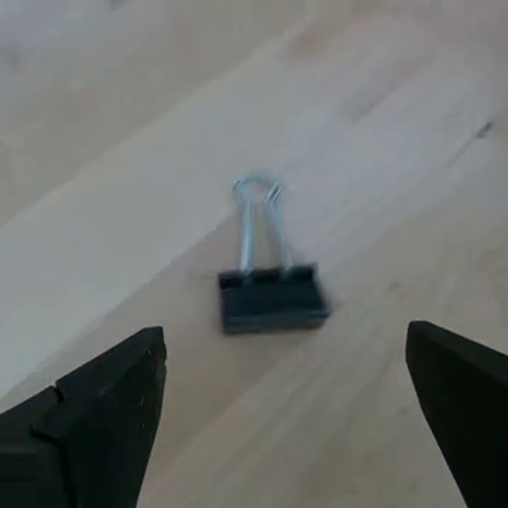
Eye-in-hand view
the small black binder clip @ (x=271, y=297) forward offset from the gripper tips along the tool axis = 3.7 cm
